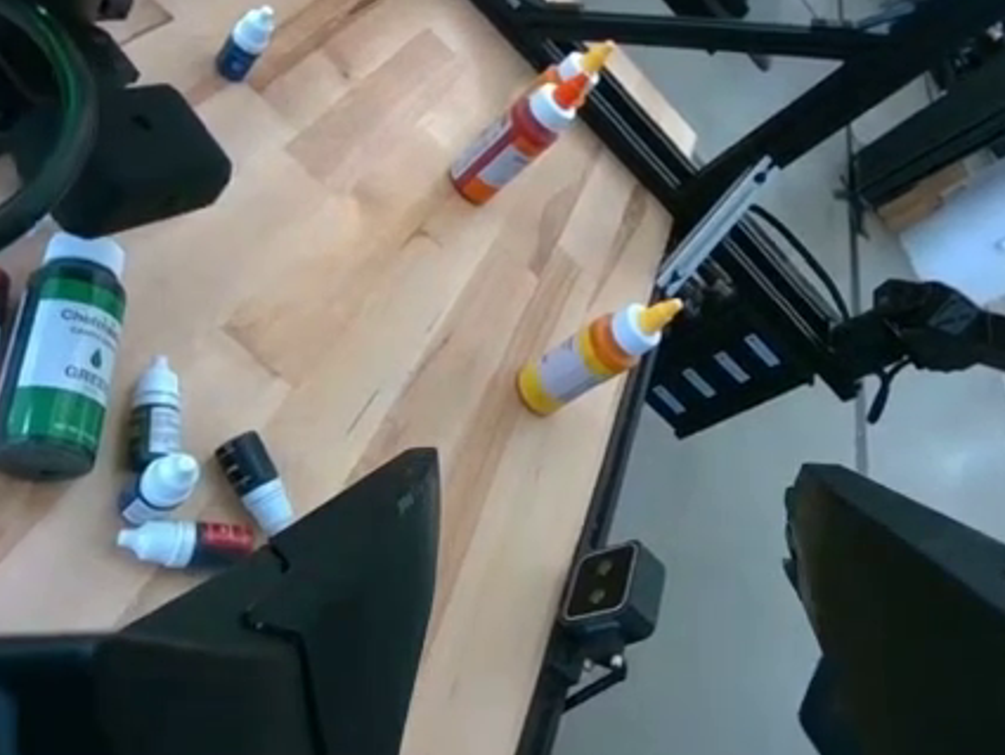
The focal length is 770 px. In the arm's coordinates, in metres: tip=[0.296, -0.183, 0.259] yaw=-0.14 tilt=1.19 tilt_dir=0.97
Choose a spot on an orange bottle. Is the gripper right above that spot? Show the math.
Orange bottle: at (523, 133)
Spot straight below the gripper: (17, 729)
Gap right in the image ≈ 0.131 m
Gap up in the image ≈ 0.348 m
Image right, in the arm's axes = (cos(yaw), sin(yaw)) = (cos(-0.14), sin(-0.14)) = (0.990, -0.140)
Image up, in the arm's axes = (-sin(yaw), cos(yaw)) = (0.140, 0.990)
Move = gap right * image right + gap up * image up = 0.131 * (0.990, -0.140) + 0.348 * (0.140, 0.990) = (0.178, 0.326) m
Goal = tip + move = (0.296, -0.183) + (0.178, 0.326) = (0.474, 0.143) m
Length of the move = sqrt(0.178^2 + 0.326^2) = 0.371 m
Lined up (within 0.02 m)? 0.371 >= 0.02, so no
